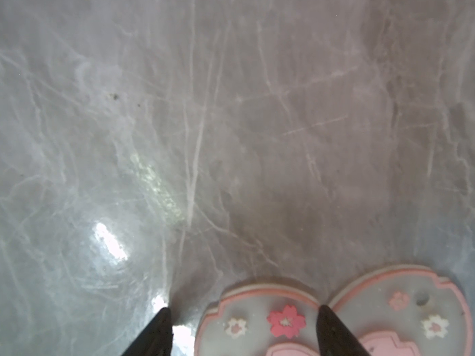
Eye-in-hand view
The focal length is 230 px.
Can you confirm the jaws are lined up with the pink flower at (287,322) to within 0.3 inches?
No.

